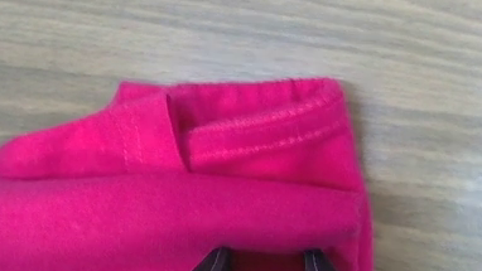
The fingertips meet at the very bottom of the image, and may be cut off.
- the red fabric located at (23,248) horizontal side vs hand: Left.
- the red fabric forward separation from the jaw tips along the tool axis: 10 mm.
